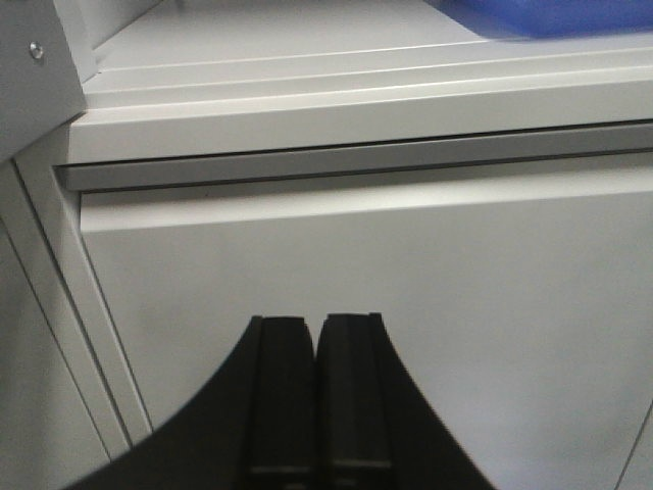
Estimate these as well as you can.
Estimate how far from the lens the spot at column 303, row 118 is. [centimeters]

27.2 centimeters.

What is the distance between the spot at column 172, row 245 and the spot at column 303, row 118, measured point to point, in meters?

0.121 meters.

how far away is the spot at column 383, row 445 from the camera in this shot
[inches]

2.9 inches.

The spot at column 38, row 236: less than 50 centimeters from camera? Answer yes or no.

Yes.

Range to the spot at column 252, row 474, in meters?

0.068 meters.

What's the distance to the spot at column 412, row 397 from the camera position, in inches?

3.3 inches.

